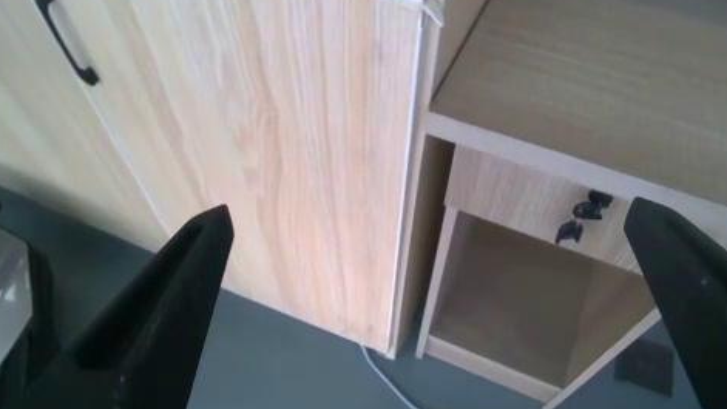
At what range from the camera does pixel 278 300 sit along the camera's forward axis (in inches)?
37.64

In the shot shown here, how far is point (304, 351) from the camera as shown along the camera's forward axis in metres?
1.058

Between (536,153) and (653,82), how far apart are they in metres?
0.159

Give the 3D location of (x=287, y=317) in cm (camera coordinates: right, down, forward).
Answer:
(-16.2, 25.1, 110.6)

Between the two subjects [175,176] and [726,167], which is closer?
[726,167]

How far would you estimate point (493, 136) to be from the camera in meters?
0.456

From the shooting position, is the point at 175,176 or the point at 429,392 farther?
the point at 429,392

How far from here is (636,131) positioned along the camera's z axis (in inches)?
17.95

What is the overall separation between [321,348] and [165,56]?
70.1 centimetres

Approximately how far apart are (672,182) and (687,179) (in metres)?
0.016

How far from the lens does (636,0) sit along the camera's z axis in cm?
57.8

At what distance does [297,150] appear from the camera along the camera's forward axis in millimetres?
578

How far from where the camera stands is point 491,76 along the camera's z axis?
1.632 ft

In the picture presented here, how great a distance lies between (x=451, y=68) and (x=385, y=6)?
0.422 feet

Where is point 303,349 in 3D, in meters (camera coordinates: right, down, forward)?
(-0.124, 0.310, 1.060)

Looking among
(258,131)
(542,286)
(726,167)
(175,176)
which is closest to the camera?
(726,167)

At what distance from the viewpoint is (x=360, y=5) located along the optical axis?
1.335ft

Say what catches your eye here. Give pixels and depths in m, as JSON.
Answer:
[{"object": "cabinet", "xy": [303, 138], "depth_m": 0.556}, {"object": "grey floor", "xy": [286, 402], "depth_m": 0.995}]
